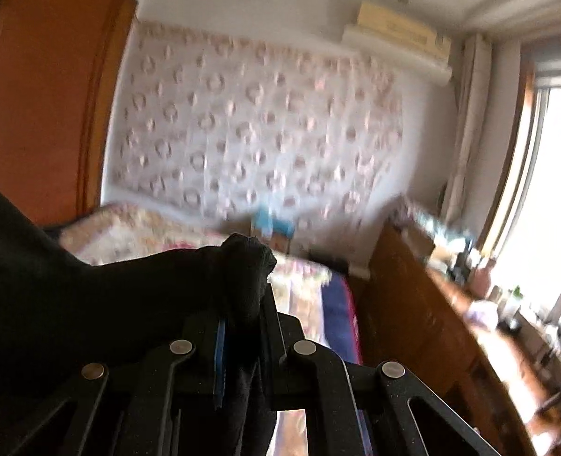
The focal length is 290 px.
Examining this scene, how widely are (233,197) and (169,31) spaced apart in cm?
142.3

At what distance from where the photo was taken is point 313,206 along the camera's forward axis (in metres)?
2.197

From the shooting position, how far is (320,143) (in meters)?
2.067

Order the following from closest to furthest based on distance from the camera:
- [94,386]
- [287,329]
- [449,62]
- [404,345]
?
[94,386]
[287,329]
[404,345]
[449,62]

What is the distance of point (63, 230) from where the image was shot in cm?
99.8

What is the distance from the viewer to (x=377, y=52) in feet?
5.803

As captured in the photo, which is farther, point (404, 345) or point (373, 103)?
point (373, 103)

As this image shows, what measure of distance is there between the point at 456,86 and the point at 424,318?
169.2 centimetres

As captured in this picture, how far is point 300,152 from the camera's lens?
2.094 metres

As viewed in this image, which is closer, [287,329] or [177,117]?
[287,329]

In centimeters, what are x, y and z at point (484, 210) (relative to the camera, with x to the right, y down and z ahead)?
(134.1, -10.7, 161.8)

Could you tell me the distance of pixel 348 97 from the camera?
76.97 inches

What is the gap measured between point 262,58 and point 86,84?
1283mm

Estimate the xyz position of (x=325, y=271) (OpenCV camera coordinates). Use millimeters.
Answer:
(240, 230, 1561)

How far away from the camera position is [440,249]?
61.76 inches

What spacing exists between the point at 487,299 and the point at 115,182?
270.0 cm

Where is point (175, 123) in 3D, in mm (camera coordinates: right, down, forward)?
(-770, -789, 2049)

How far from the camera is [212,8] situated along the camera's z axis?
1760 mm

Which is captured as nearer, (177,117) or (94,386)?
(94,386)

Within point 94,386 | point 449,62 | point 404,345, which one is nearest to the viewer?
point 94,386

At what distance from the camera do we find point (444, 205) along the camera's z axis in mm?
1904

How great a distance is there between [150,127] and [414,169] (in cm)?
204.6

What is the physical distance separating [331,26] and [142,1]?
1.523 m
